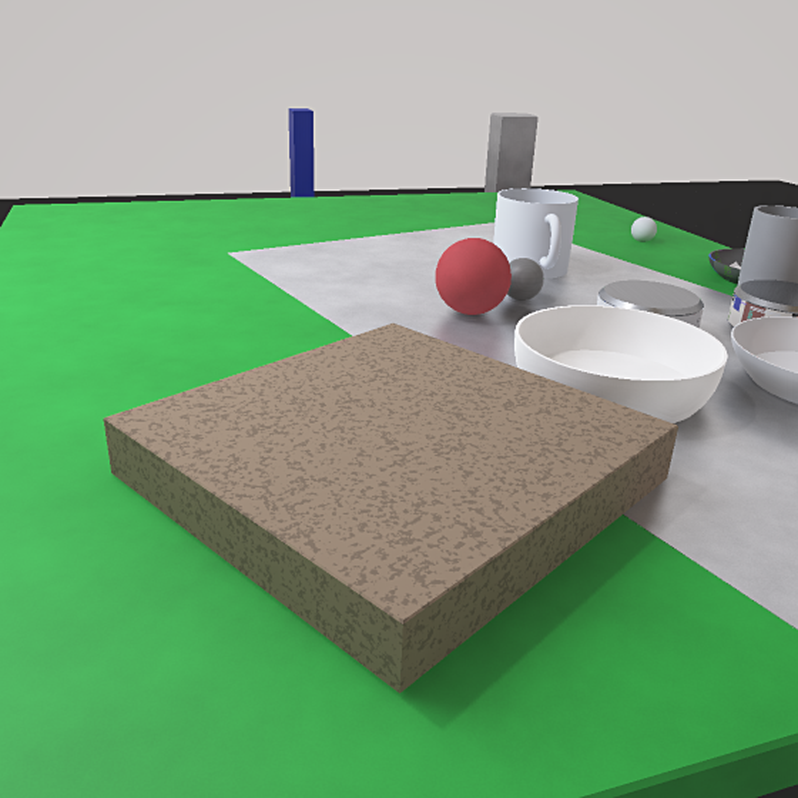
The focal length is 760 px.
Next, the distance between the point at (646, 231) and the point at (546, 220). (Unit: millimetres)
237
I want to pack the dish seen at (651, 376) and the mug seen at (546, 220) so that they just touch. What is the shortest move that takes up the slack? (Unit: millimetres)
165
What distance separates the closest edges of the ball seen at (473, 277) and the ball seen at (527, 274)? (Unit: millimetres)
15
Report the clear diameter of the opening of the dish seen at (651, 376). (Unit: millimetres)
139
